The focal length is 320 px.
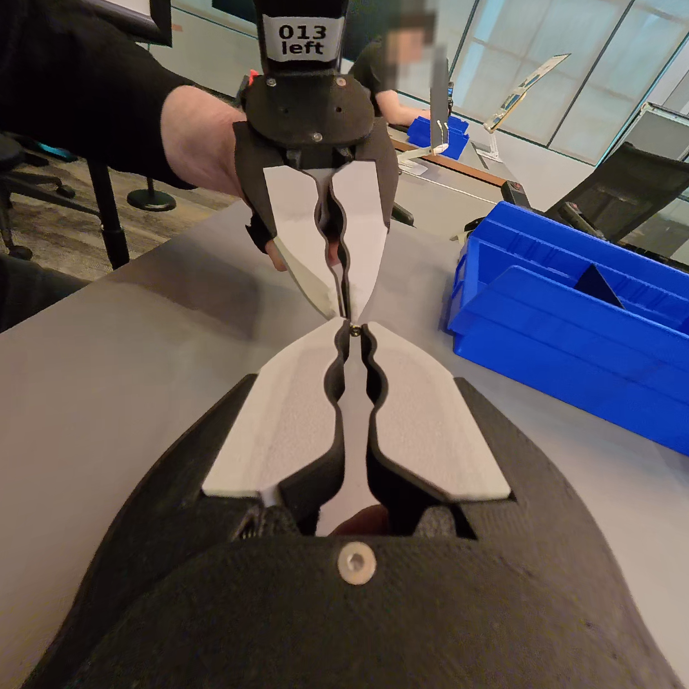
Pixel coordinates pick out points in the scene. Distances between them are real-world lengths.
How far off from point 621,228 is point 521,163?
13.814 feet

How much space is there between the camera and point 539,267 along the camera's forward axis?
0.399 m

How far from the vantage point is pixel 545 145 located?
4.025m

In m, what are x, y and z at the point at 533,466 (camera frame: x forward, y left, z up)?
(0.068, -0.042, -0.027)

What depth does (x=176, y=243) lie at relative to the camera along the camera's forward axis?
0.318 m

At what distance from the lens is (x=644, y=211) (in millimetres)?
807

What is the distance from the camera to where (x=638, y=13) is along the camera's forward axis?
3170 millimetres

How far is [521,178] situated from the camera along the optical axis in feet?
13.753

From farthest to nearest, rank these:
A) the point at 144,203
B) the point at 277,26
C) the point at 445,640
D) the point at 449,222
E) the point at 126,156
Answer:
the point at 144,203, the point at 449,222, the point at 126,156, the point at 277,26, the point at 445,640

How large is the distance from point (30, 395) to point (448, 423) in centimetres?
21.9

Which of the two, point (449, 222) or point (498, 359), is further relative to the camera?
point (449, 222)

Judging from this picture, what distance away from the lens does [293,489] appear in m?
0.067

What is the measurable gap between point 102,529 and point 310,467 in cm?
13.4

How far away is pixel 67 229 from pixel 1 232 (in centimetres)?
27.7

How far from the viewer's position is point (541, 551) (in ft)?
0.179

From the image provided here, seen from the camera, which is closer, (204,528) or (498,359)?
(204,528)

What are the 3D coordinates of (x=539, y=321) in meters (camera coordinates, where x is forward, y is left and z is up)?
(0.244, -0.156, 0.019)

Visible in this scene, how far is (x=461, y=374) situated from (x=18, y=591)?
0.284 m

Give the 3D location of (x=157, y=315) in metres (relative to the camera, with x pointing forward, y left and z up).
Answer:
(0.242, 0.139, 0.022)

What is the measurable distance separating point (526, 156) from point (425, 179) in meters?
3.998

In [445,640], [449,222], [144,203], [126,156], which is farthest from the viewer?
[144,203]

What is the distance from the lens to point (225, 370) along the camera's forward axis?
22.1 cm
